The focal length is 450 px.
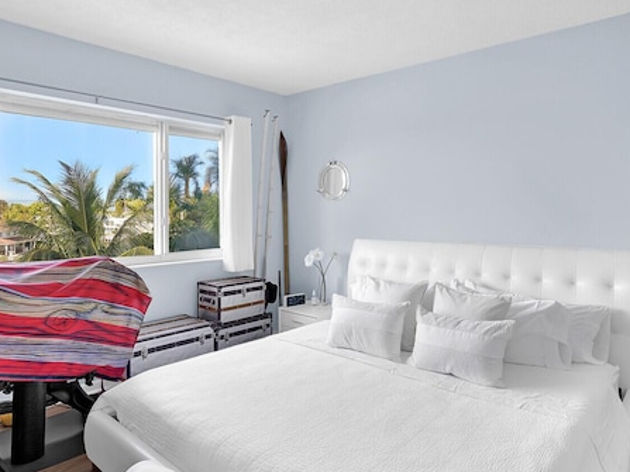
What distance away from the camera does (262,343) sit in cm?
288

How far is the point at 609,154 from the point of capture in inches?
102

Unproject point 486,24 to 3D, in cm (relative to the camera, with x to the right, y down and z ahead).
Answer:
(107, -131, 267)

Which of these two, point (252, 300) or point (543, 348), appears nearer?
point (543, 348)

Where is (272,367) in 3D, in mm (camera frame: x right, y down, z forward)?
(-220, 695, 2447)

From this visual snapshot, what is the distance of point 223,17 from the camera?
105 inches

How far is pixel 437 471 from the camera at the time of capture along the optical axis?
1.48m

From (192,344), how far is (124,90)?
6.46 feet

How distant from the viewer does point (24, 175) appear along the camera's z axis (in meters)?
3.21

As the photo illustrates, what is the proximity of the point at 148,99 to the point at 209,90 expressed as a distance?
0.57 m

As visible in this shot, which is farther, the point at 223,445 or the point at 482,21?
the point at 482,21

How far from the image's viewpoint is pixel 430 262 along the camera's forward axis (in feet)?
10.6

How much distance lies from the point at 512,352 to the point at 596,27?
2030mm

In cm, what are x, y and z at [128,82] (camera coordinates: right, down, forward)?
(-139, -116, 340)

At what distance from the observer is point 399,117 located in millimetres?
3592

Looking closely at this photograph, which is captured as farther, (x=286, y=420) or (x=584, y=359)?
(x=584, y=359)

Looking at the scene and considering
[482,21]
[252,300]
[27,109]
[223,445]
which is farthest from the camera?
[252,300]

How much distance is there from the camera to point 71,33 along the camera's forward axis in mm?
2995

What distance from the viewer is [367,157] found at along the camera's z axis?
384cm

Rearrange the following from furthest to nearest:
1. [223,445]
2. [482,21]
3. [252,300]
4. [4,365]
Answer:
[252,300] > [482,21] > [4,365] > [223,445]

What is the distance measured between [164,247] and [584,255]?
122 inches

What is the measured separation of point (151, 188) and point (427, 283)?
2.39 meters

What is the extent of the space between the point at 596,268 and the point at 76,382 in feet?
9.97
